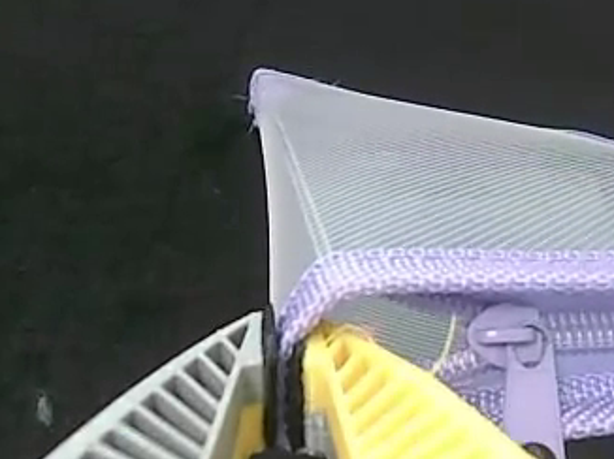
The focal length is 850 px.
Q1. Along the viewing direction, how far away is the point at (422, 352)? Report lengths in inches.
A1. 6.0 in

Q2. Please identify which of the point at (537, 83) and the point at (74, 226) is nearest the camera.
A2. the point at (74, 226)

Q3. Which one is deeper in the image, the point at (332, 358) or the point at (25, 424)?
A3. the point at (25, 424)

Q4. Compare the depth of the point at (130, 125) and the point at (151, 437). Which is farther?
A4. the point at (130, 125)

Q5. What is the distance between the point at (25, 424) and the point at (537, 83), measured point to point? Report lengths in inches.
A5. 9.0 in

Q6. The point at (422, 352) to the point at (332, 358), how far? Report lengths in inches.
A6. 1.0 in

